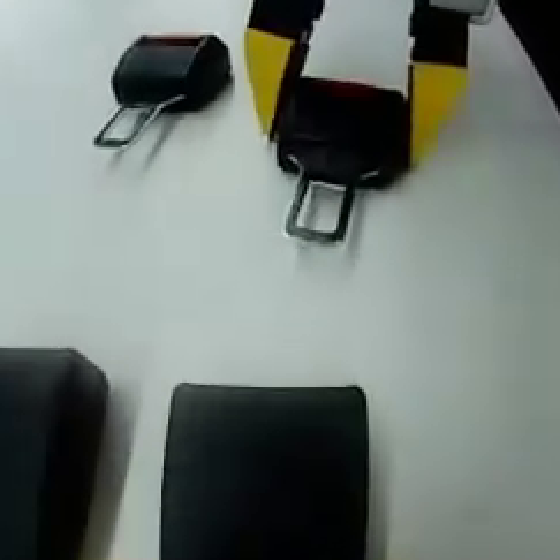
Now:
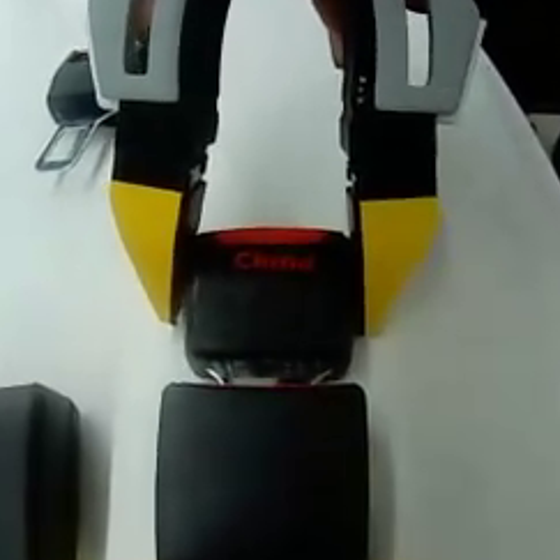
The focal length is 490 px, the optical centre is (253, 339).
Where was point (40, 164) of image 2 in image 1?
[98, 140]
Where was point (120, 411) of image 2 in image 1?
[147, 390]
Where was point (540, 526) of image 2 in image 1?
[548, 552]
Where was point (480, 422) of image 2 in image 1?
[501, 442]
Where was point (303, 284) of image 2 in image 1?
moved
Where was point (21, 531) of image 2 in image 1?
[37, 492]
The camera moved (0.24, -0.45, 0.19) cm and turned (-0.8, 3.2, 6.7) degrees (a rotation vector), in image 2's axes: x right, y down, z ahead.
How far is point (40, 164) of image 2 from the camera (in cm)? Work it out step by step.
Match in image 1: (98, 140)
Lens distortion: too large to triangulate
Estimated depth ≈ 20.2 cm
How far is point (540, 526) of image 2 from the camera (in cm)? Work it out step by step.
Match in image 1: (548, 552)
Lens distortion: too large to triangulate
Estimated depth ≈ 12.3 cm
